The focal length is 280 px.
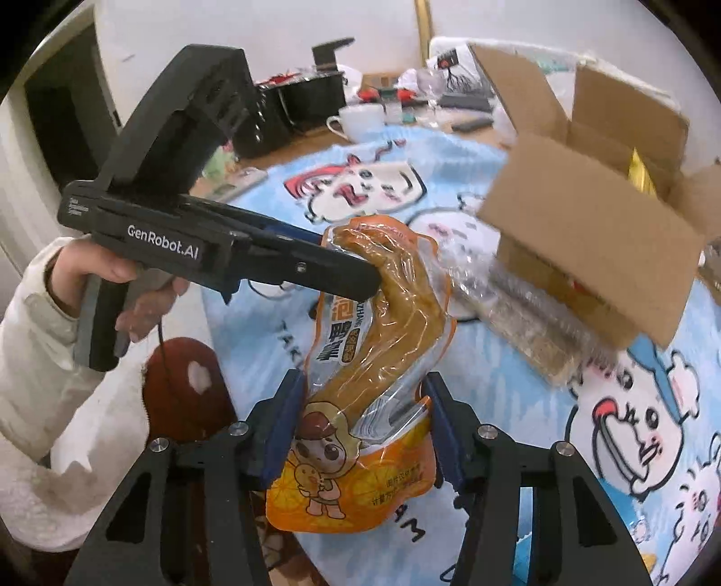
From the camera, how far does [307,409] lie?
0.356 feet

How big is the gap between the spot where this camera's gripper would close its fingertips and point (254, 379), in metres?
0.084

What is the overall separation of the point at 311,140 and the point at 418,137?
25.0 centimetres

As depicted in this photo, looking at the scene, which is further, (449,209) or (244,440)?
(449,209)

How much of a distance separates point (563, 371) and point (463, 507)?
0.326 feet

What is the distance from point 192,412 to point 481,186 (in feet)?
1.541

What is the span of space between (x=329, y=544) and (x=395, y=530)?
35mm

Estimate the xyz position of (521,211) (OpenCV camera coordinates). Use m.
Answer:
(0.086, -0.051, 0.124)

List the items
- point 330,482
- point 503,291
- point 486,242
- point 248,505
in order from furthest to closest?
point 486,242 > point 503,291 > point 330,482 > point 248,505

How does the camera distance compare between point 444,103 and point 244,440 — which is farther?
point 444,103

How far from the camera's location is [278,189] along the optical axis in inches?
13.66

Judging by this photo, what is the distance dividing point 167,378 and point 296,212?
0.912 feet

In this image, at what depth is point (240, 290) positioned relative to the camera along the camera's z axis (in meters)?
0.228

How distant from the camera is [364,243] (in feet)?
0.494

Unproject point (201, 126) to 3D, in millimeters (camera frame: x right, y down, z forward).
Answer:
(-86, -98, 109)

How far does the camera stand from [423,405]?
4.12 inches

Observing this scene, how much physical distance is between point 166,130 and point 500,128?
489mm

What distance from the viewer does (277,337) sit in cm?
19.2

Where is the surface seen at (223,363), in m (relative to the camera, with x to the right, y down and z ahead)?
(-0.099, 0.041, 0.183)

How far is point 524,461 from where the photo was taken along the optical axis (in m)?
0.064

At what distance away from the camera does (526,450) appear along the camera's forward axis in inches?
2.67

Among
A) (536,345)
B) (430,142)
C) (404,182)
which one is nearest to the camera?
(536,345)

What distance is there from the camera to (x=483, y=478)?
61 mm

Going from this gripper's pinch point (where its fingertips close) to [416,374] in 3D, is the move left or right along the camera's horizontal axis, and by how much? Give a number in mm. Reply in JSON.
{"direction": "right", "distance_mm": 23}

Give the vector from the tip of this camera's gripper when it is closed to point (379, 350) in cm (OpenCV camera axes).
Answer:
(0.7, -1.8, -1.2)

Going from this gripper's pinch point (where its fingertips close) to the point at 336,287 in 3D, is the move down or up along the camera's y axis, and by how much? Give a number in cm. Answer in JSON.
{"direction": "up", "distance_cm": 4.5}

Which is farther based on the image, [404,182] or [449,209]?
[404,182]
